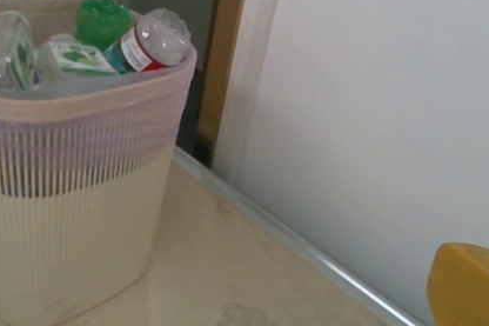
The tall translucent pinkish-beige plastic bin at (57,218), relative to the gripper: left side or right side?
Left
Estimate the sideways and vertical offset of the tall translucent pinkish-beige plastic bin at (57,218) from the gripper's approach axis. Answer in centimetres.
13.9 centimetres left, 23.4 centimetres down
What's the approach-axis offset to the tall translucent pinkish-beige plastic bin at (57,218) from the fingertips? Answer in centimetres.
27.7 centimetres
